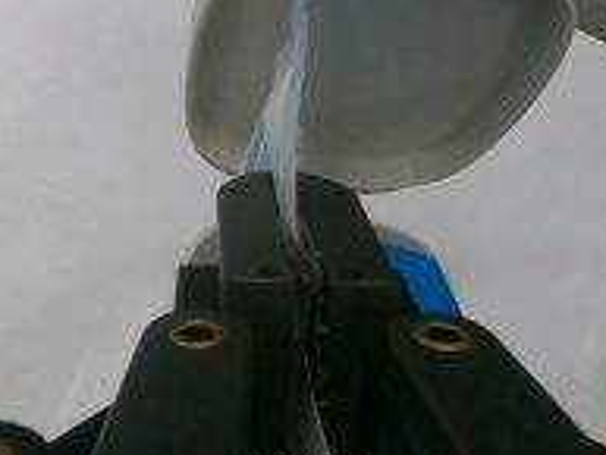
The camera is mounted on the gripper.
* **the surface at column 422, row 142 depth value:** 0.174 m.
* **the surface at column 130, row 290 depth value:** 0.264 m.
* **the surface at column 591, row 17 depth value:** 1.310 m.
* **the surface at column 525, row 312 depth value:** 0.304 m.
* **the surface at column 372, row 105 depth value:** 0.163 m.
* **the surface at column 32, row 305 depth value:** 0.251 m.
